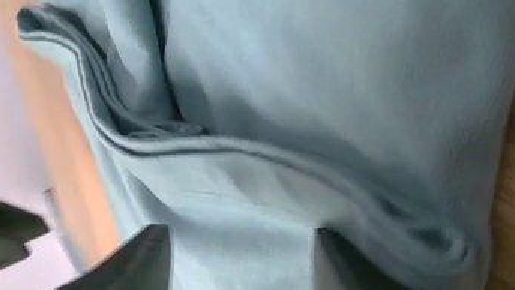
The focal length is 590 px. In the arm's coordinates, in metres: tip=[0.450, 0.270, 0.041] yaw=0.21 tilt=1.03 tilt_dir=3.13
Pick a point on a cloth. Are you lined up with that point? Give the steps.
Cloth: pixel (338, 2)
Spot straight below the gripper: (268, 222)
Gap right in the image: about 0.011 m
Gap up in the image: about 0.063 m
Image right, in the arm's axes = (cos(yaw), sin(yaw)) = (cos(0.21), sin(0.21)) = (0.978, 0.208)
Image up, in the arm's axes = (-sin(yaw), cos(yaw)) = (-0.208, 0.978)
Move = gap right * image right + gap up * image up = 0.011 * (0.978, 0.208) + 0.063 * (-0.208, 0.978) = (-0.002, 0.064) m
Target = tip + move = (0.450, 0.270) + (-0.002, 0.064) = (0.448, 0.334) m
Distance to move = sqrt((-0.002)^2 + 0.064^2) = 0.064 m
Lined up (within 0.02 m)? 0.064 >= 0.02, so no
